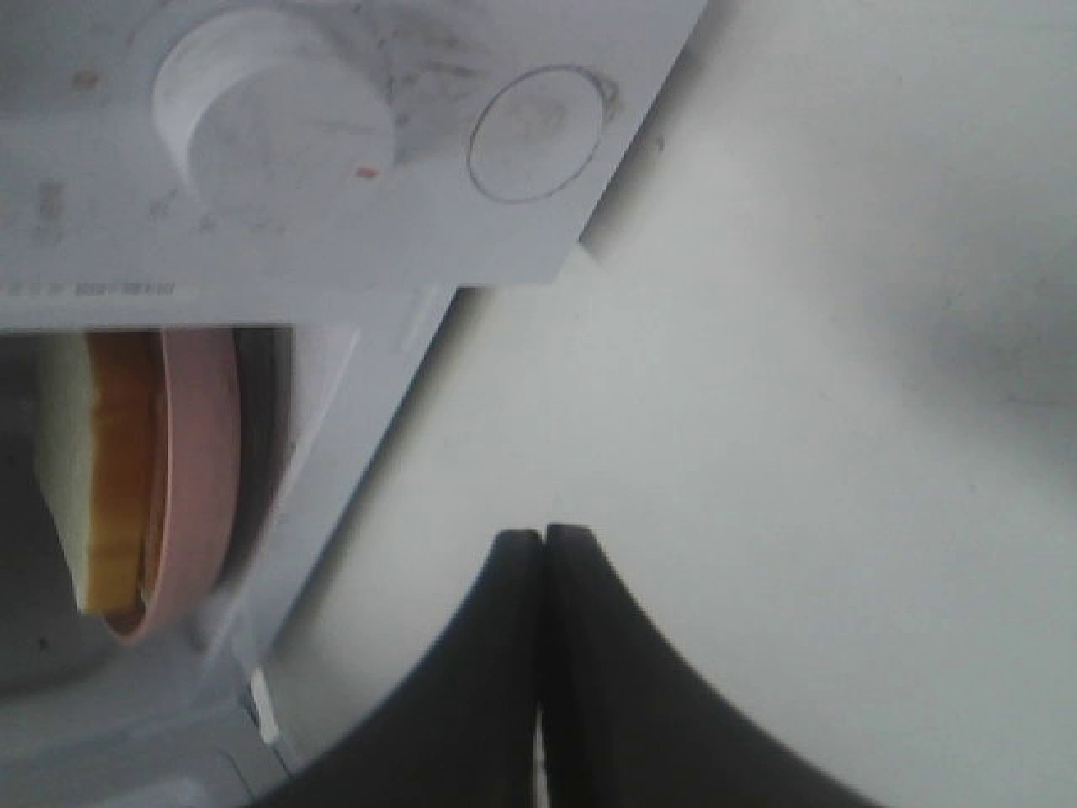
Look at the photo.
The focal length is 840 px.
If the sandwich were moved to the other side of the round button at [534, 130], which way would it travel in the picture, left or right? Answer in JSON. Answer: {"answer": "right"}
Viewed in portrait after an anticlockwise quarter-turn, does the sandwich lie toward the bottom or top? Answer in JSON. Answer: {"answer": "bottom"}
Suppose a leash fixed at the camera lets a toy go as far as the sandwich at most. Could the toy get to the round button at [534, 130]? Answer in JSON. Answer: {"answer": "yes"}
If a photographer sorted just the sandwich and the round button at [534, 130] into near and far layers, would the sandwich go in the background or the foreground? Answer in JSON. Answer: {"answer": "the background"}
